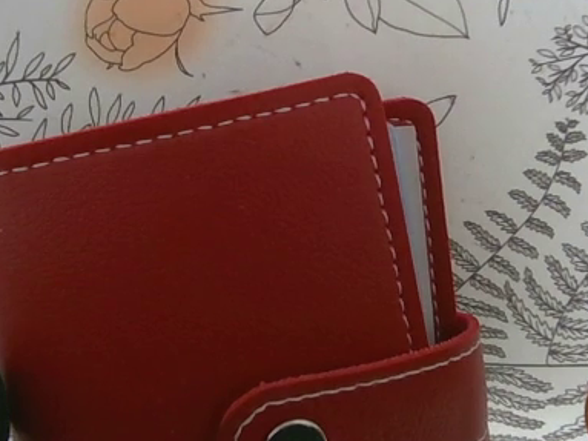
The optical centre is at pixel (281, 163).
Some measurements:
Operator: To reach the wallet, what x, y, z offset in mm should be added to the fingertip position? Axes are the camera's: x right, y down, z forward.
Robot: [-9, -8, -4]
